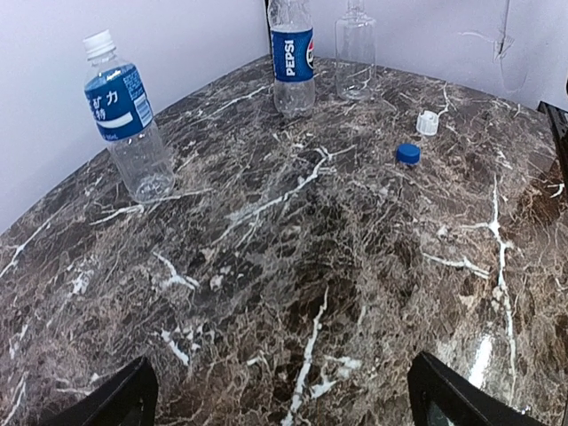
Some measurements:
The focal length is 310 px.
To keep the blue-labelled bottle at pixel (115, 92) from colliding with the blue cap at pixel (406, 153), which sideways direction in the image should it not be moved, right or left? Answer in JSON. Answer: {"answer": "right"}
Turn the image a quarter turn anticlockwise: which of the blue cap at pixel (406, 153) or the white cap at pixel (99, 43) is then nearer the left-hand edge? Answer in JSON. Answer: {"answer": "the white cap"}
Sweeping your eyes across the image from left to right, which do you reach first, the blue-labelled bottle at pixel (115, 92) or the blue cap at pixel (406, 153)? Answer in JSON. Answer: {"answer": "the blue-labelled bottle"}
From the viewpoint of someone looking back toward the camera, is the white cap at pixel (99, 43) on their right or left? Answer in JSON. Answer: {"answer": "right"}
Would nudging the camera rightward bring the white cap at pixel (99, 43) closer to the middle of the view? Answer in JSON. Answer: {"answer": "no"}
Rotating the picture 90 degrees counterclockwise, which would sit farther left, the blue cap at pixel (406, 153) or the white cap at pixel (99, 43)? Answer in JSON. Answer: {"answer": "the white cap"}
